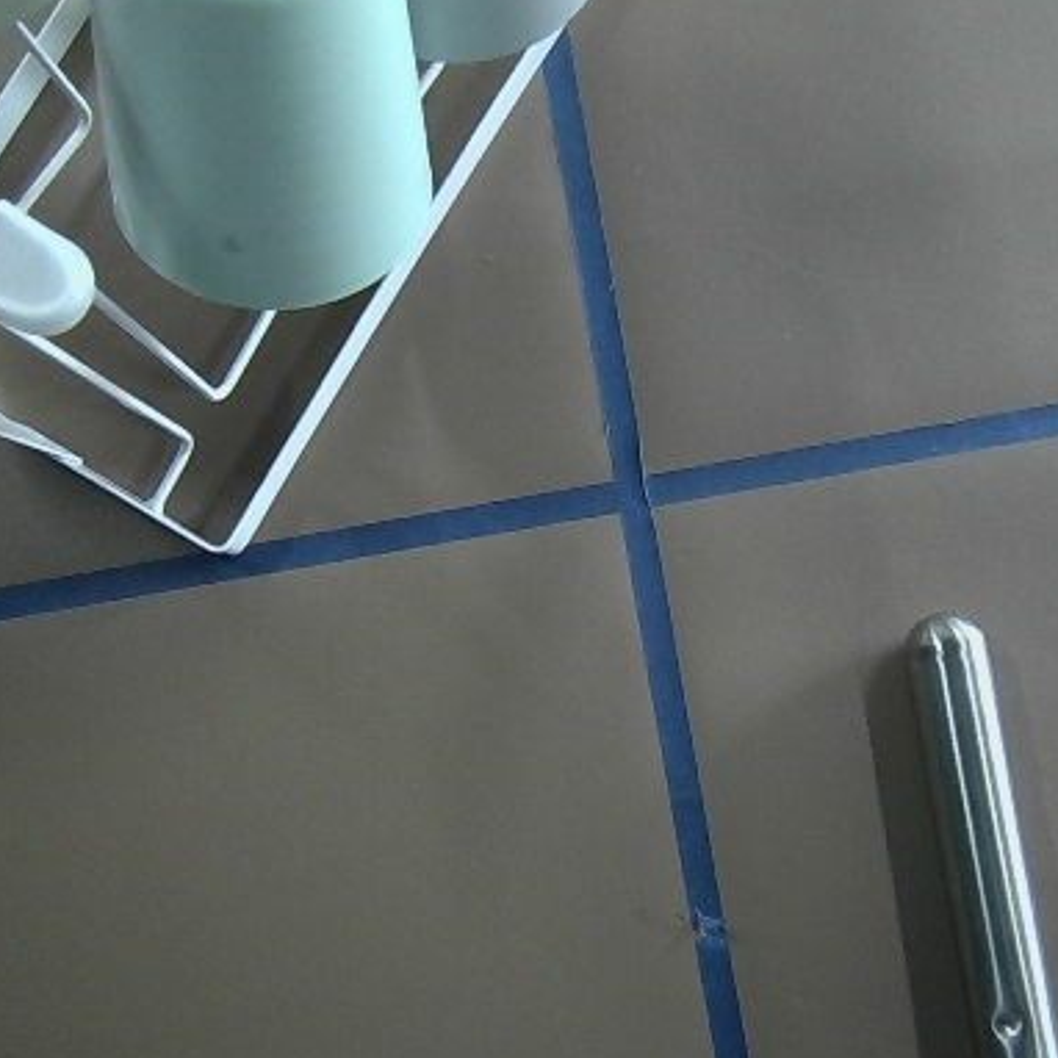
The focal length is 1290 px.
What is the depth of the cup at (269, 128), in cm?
27.6
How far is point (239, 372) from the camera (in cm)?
38.8
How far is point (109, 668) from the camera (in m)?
0.392
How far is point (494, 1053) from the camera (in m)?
0.389
